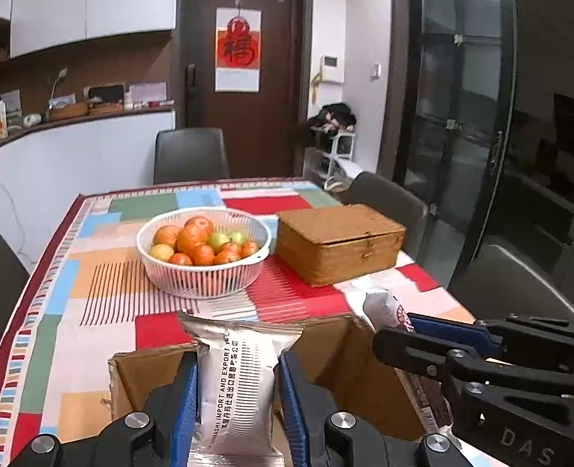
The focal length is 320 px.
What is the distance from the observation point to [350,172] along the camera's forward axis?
6.911 ft

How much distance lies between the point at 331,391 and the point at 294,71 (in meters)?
2.42

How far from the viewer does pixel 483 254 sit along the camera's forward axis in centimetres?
67.2

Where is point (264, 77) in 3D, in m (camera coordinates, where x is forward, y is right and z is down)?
(2.256, -0.129, -1.206)

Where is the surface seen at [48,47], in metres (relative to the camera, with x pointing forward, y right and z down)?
(1.203, -1.263, -1.145)

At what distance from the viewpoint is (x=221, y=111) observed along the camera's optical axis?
2.25m

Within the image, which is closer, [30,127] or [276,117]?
[30,127]

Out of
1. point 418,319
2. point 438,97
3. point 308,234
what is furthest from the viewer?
point 438,97

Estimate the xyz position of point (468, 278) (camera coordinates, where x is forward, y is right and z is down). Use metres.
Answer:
(0.686, 0.447, 0.090)

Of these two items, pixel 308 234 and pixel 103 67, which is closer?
pixel 308 234

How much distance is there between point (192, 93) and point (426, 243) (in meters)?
1.87

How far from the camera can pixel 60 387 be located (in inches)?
12.19

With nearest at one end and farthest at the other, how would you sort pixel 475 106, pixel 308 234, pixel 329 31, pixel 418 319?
pixel 418 319, pixel 308 234, pixel 475 106, pixel 329 31

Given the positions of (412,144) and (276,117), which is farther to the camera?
(276,117)

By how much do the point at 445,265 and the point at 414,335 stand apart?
5.878 ft

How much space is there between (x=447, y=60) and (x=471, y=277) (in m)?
1.39

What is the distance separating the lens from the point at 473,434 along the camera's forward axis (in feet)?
0.23

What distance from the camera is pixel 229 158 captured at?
2438mm

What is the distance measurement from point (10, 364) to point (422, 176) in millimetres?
2028

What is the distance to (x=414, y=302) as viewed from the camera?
59.1 centimetres

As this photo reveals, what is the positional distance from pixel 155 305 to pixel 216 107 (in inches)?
80.72

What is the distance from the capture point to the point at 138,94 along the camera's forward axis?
1768 millimetres

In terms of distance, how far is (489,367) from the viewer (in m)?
0.09
